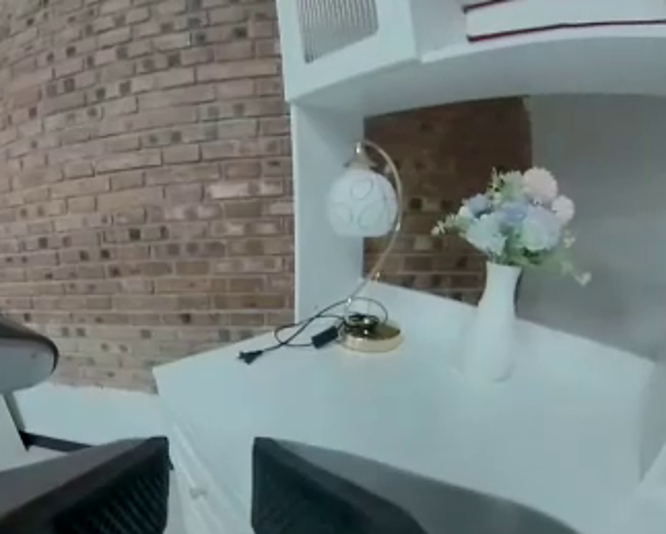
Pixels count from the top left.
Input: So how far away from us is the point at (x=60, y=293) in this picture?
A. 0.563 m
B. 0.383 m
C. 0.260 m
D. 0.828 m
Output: D
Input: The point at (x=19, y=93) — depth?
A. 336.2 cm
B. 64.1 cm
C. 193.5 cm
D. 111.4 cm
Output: B
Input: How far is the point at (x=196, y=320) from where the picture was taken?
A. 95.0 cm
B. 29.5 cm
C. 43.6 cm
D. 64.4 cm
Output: A
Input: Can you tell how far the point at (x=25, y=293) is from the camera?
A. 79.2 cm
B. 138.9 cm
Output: A
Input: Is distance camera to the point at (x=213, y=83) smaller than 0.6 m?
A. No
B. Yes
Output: A
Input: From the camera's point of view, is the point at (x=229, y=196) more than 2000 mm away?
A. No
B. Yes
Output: A
